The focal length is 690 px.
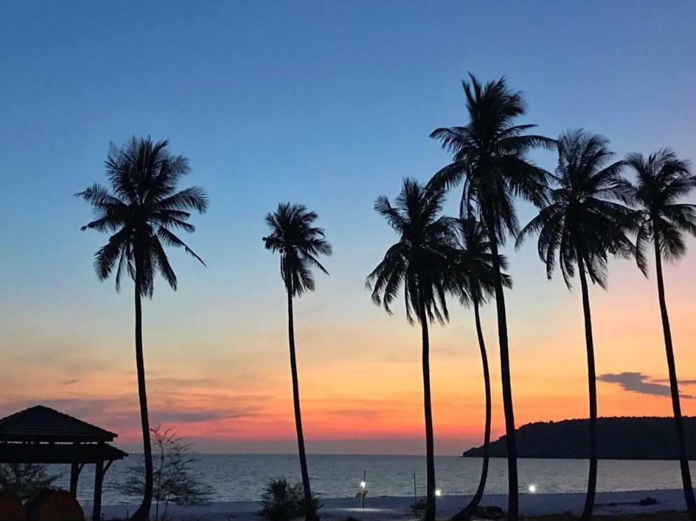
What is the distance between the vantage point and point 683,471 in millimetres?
28043

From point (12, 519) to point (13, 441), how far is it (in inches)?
132

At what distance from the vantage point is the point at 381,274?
31.2 metres

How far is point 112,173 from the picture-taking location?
112 feet

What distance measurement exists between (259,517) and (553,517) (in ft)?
55.8

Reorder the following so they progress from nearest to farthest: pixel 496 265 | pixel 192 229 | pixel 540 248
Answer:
pixel 496 265
pixel 540 248
pixel 192 229

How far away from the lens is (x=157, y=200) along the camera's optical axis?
34618mm

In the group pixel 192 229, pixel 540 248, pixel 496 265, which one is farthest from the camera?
pixel 192 229

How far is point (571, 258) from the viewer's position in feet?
94.3

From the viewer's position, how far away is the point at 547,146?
1010 inches

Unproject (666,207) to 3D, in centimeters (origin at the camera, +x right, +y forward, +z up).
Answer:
(1293, 2805, 216)

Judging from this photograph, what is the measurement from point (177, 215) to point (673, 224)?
22.9 metres

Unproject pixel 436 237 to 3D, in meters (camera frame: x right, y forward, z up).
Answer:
(3.84, 29.86, 1.00)

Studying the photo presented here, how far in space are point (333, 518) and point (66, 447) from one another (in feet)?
51.7

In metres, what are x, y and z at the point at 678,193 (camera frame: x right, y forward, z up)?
(13.36, 28.01, 2.72)

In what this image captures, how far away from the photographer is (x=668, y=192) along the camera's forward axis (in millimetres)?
27960

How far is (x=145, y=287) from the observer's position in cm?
3442

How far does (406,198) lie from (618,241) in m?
9.05

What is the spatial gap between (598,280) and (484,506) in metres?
18.5

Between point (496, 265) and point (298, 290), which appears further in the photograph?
point (298, 290)

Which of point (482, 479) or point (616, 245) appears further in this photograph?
point (482, 479)

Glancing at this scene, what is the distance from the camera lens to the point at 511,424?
80.6 feet

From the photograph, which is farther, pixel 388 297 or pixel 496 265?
pixel 388 297
